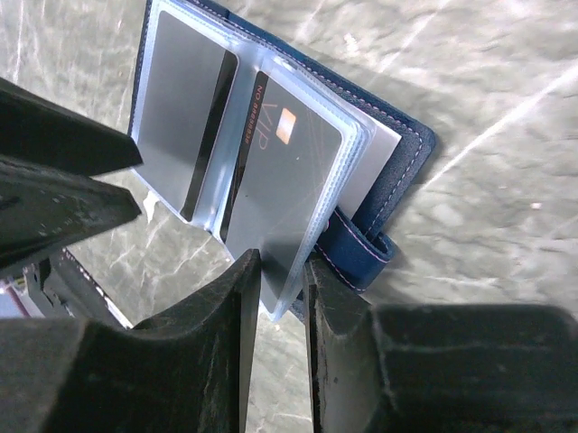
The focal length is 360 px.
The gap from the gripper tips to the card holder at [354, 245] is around 3.2 cm.
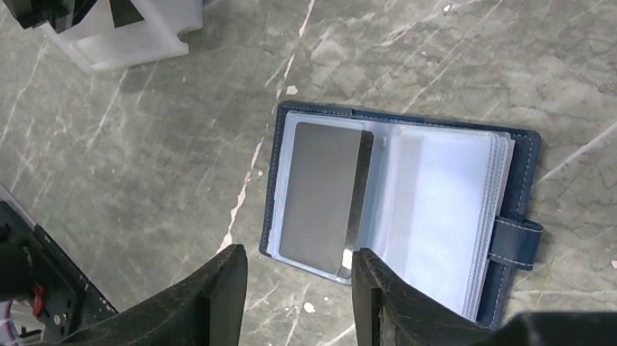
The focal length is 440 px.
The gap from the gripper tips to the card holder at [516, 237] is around 11.0 cm.
